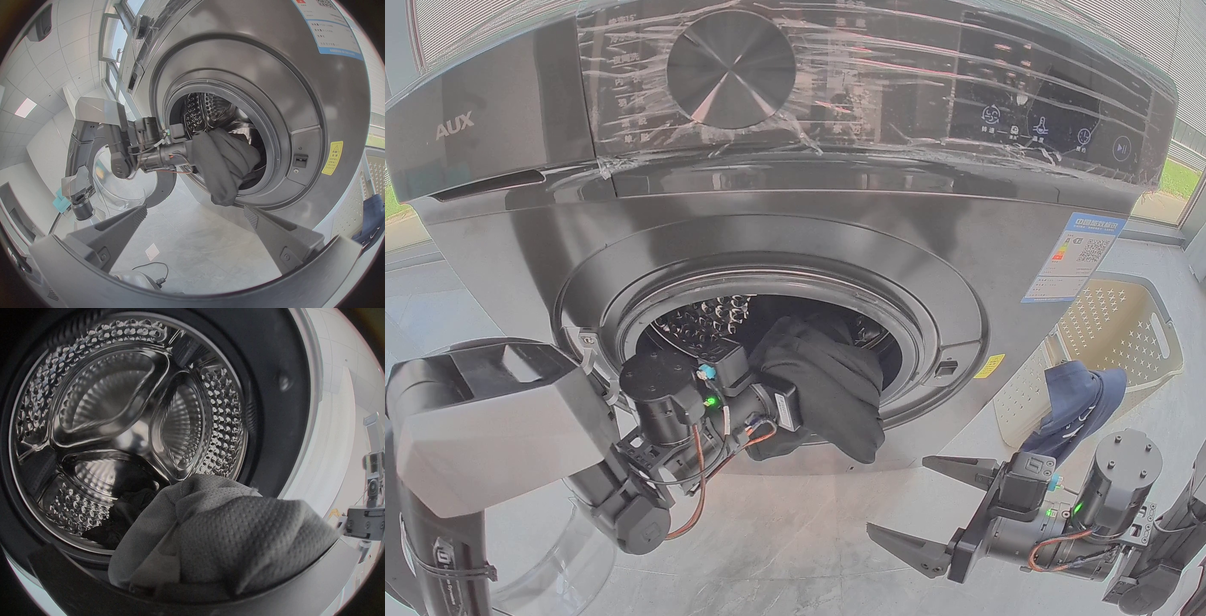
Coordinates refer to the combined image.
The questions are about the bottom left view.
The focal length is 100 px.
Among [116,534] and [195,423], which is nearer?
[116,534]

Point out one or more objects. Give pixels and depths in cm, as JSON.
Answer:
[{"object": "drum", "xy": [120, 408], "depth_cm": 20.1}]

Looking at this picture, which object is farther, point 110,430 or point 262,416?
point 110,430

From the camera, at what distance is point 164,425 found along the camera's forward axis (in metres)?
0.279

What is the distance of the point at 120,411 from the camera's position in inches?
7.97

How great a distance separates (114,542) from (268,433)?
0.288 metres

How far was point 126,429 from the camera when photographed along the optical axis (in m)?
0.223

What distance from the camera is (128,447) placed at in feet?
0.818

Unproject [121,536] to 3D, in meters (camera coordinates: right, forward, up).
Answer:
(-0.131, 0.143, -0.138)

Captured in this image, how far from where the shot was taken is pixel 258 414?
3.76 inches

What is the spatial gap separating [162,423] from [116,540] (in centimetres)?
29.0

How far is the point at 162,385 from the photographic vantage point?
233 millimetres

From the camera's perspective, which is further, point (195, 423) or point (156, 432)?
point (195, 423)

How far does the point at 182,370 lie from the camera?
0.242 m

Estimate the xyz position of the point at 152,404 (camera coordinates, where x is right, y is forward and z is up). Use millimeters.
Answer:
(-102, 234, 144)

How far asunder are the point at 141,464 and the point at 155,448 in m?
0.065

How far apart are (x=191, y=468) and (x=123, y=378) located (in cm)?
36.0

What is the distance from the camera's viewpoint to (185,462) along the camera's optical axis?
15.27 inches
